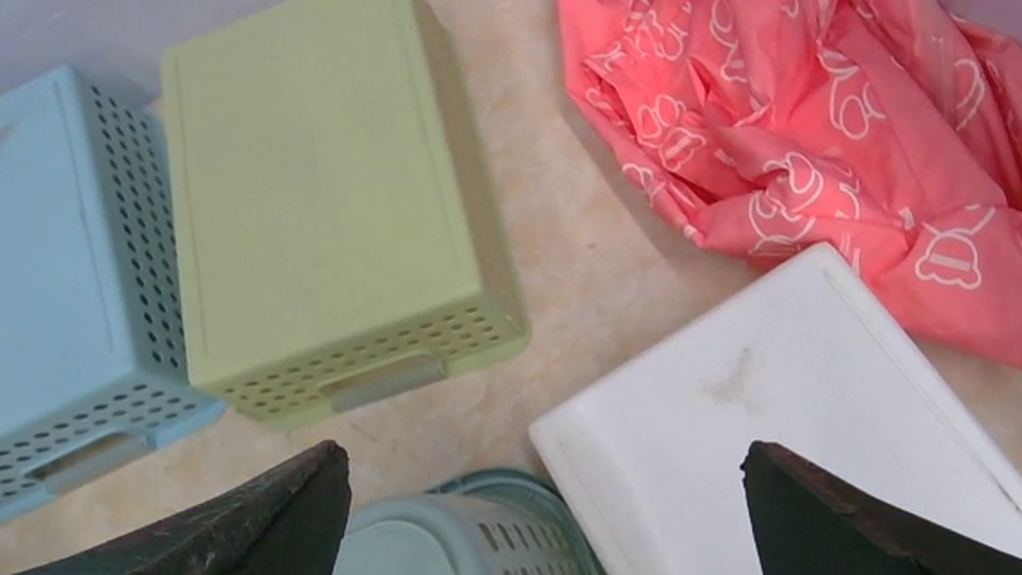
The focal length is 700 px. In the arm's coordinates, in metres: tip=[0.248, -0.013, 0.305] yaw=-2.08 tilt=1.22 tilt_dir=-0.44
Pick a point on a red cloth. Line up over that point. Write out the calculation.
Red cloth: pixel (834, 125)
Where the gripper would land: (642, 539)
Offset right in the picture ~ 0.117 m
Offset up in the picture ~ 0.221 m
Picture right, in the arm's axes = (cos(yaw), sin(yaw)) = (cos(-2.08), sin(-2.08)) = (-0.487, -0.873)
Picture up, in the arm's axes = (-sin(yaw), cos(yaw)) = (0.873, -0.487)
Move = offset right * picture right + offset up * picture up = 0.117 * (-0.487, -0.873) + 0.221 * (0.873, -0.487) = (0.136, -0.210) m
Target = tip + move = (0.248, -0.013) + (0.136, -0.210) = (0.384, -0.223) m
Length of the move = sqrt(0.136**2 + (-0.210)**2) = 0.250 m
Lined up before moving (within 0.02 m)? 0.250 >= 0.02, so no
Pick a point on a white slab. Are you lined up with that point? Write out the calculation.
White slab: pixel (799, 407)
Where the gripper would land: (642, 539)
Offset right in the picture ~ 0.081 m
Offset up in the picture ~ 0.062 m
Picture right, in the arm's axes = (cos(yaw), sin(yaw)) = (cos(-2.08), sin(-2.08)) = (-0.487, -0.873)
Picture up, in the arm's axes = (-sin(yaw), cos(yaw)) = (0.873, -0.487)
Move = offset right * picture right + offset up * picture up = 0.081 * (-0.487, -0.873) + 0.062 * (0.873, -0.487) = (0.015, -0.101) m
Target = tip + move = (0.248, -0.013) + (0.015, -0.101) = (0.263, -0.114) m
Length of the move = sqrt(0.015**2 + (-0.101)**2) = 0.102 m
Lined up (within 0.02 m)? 0.102 >= 0.02, so no
